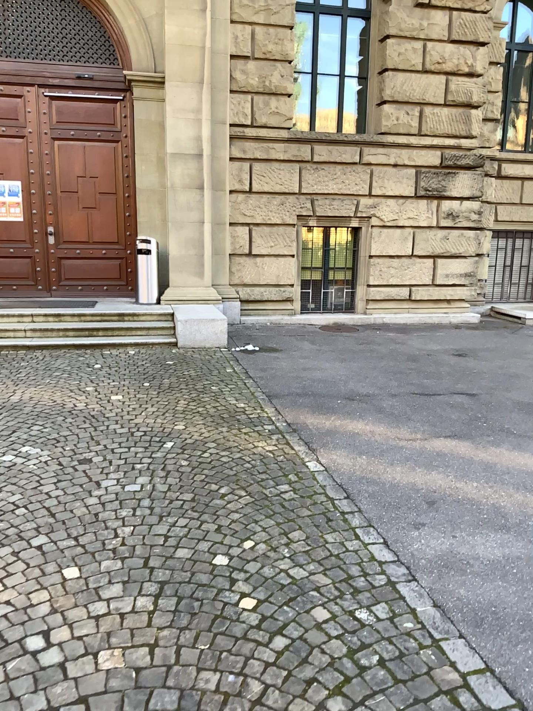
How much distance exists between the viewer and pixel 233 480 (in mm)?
3869

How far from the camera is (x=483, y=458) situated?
14.0 feet

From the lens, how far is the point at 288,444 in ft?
14.7

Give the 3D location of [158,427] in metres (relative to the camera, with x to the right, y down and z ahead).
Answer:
(-0.86, 0.64, 4.74)

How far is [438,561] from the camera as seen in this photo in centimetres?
297

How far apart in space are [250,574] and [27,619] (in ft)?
3.26

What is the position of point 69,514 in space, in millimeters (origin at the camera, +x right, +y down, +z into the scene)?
(-1121, 950, 3377)

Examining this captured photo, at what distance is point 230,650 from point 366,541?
3.53 ft

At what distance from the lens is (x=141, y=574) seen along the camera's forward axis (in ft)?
9.25

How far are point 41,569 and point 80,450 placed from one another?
1.48m

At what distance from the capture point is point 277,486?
380 centimetres

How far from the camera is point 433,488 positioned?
3.78m

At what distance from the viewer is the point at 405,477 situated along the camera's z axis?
394 cm

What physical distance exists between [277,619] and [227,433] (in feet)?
7.30

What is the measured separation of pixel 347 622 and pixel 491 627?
0.61 meters

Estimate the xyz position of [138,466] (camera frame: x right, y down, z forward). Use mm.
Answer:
(-864, 812, 4031)

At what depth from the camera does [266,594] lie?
269 centimetres
